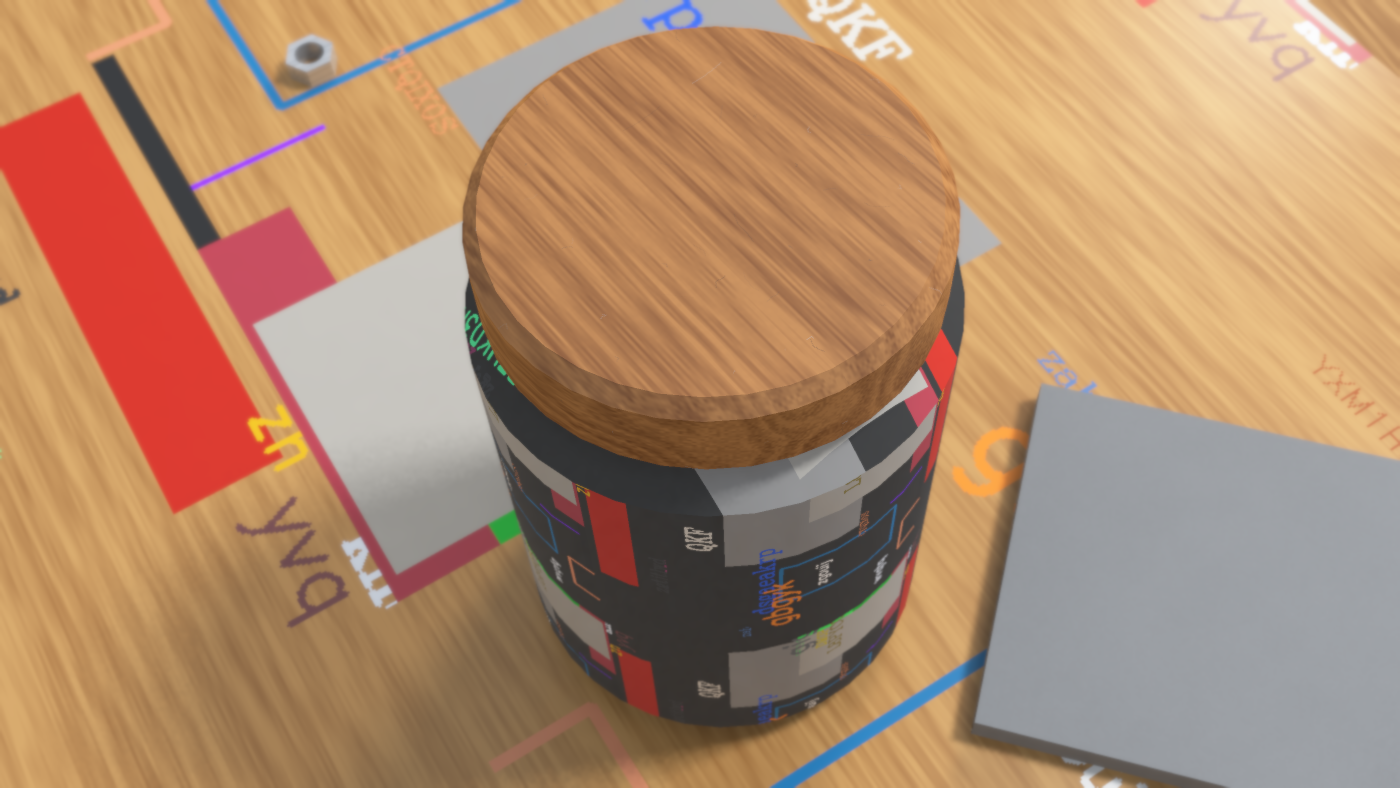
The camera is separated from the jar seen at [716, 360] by 17 cm.
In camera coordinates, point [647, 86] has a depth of 19 cm.
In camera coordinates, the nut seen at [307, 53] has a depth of 34 cm.
